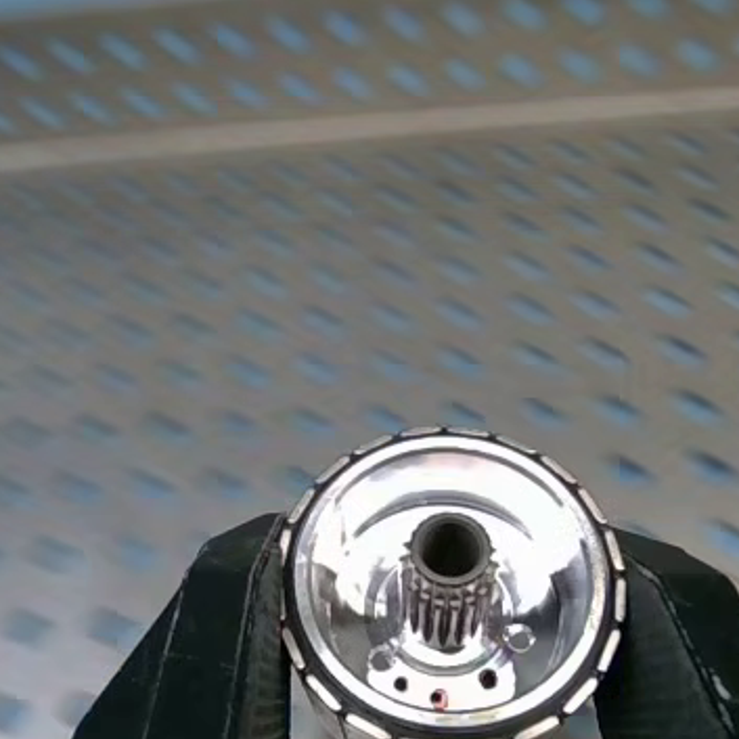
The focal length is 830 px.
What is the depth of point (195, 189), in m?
0.223
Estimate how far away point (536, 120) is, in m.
0.225
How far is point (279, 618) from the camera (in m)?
0.089
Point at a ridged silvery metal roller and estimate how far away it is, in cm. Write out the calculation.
Position in the image: (451, 622)
Opposite edges: (285, 607), (624, 607)
Span in the image = 624 − 285 = 339 px
True span ≈ 3.5 cm
Distance from the camera = focal length × true span ÷ span in the image = 830 × 3.5 ÷ 339 = 8.6 cm
